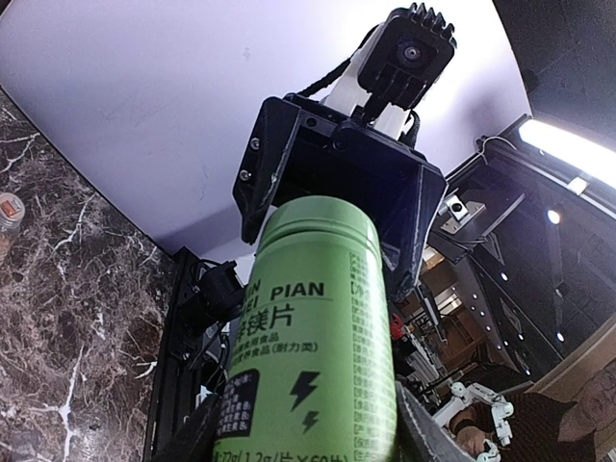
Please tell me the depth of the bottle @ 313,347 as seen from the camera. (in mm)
74mm.
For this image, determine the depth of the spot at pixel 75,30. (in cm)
46.3cm.
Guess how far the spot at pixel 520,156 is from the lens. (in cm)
59.2cm.
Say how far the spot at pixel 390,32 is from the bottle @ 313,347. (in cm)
14.0cm.
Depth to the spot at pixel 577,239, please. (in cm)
276.4cm.
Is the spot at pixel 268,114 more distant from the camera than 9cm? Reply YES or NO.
YES.
